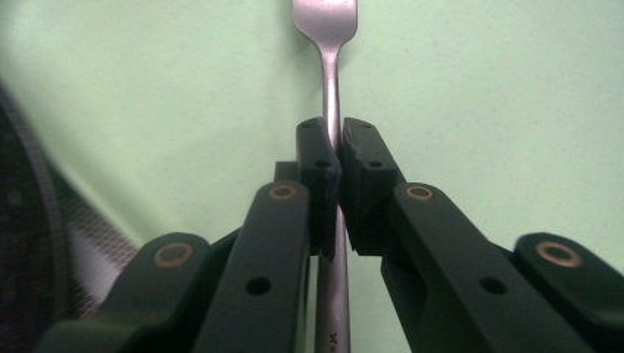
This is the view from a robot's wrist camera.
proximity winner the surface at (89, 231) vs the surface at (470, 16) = the surface at (89, 231)
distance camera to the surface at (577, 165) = 0.16 meters
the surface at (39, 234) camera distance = 0.09 meters
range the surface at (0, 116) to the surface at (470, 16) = 0.18 meters
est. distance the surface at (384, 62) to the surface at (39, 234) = 0.13 meters
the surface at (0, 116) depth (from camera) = 0.09 meters
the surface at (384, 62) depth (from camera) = 0.13 meters
